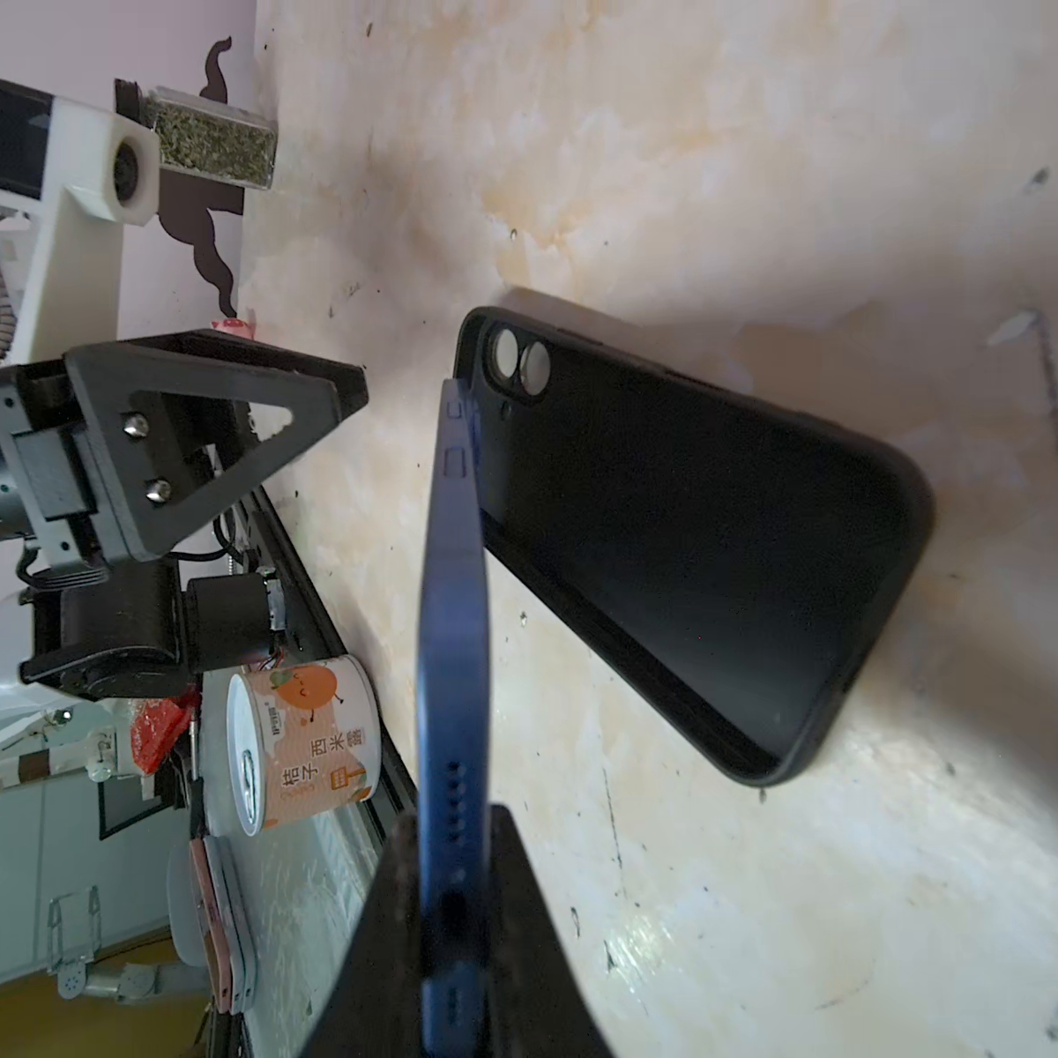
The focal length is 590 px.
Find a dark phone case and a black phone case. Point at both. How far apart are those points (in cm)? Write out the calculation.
Dark phone case: at (637, 472), depth ≈ 15.5 cm
Black phone case: at (860, 472), depth ≈ 10.8 cm
Gap in the image plane ≈ 2.6 cm
Depth gap = 15.5 - 10.8 = 4.7 cm
Total distance = √(gap in the image plane² + depth gap²) = √(2.6² + 4.7²) = 5.4 cm
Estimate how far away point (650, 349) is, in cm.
15.6
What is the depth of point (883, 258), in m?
0.109
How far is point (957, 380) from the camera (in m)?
0.100
